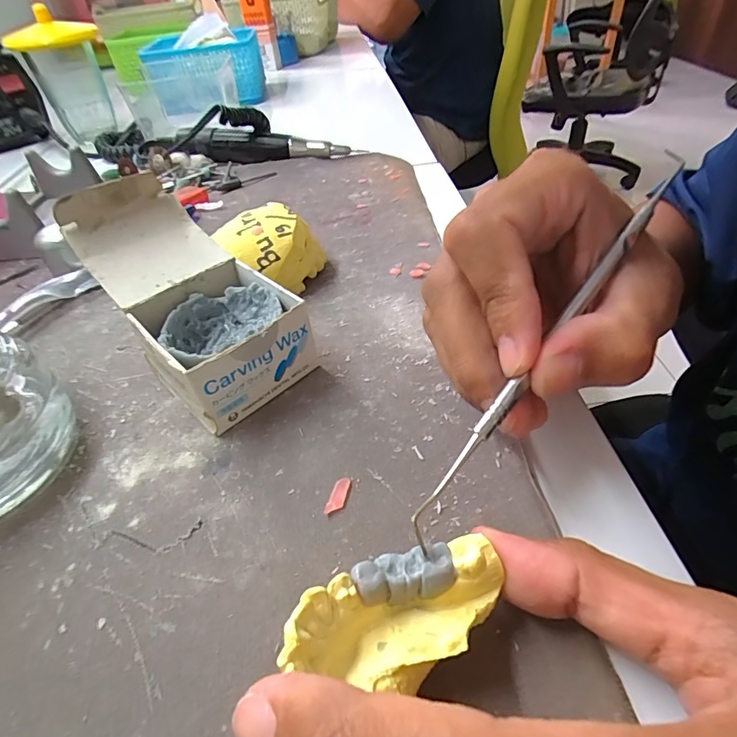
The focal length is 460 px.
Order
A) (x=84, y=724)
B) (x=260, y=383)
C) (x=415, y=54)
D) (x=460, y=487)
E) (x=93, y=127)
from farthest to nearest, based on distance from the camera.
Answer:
1. (x=415, y=54)
2. (x=93, y=127)
3. (x=260, y=383)
4. (x=460, y=487)
5. (x=84, y=724)

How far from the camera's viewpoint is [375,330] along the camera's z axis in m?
0.220

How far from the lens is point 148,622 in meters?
0.131

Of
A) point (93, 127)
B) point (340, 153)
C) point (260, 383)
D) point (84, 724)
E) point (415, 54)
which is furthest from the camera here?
point (415, 54)

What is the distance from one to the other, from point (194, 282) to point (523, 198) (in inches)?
5.47

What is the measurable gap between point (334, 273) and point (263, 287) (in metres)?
0.073

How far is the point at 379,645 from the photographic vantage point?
0.105 meters

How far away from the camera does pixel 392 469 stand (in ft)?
0.532

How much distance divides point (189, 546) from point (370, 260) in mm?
180

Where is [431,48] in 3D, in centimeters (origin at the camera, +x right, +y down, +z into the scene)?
(16.1, -81.7, 117.5)

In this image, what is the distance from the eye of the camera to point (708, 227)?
0.948 feet

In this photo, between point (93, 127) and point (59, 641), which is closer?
point (59, 641)

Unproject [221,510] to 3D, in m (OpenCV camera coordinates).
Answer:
(-0.050, 0.049, 0.156)

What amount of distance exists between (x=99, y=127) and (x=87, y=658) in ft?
1.832

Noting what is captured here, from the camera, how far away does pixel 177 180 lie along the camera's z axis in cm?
37.6

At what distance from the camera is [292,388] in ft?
0.638

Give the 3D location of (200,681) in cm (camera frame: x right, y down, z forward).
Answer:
(-4.4, 8.2, 11.9)

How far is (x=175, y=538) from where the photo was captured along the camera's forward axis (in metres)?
0.149

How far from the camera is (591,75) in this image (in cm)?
188.8

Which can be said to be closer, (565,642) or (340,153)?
(565,642)

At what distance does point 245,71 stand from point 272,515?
0.577 m

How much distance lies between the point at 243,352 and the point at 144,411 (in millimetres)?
60

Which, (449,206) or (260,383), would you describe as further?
(449,206)
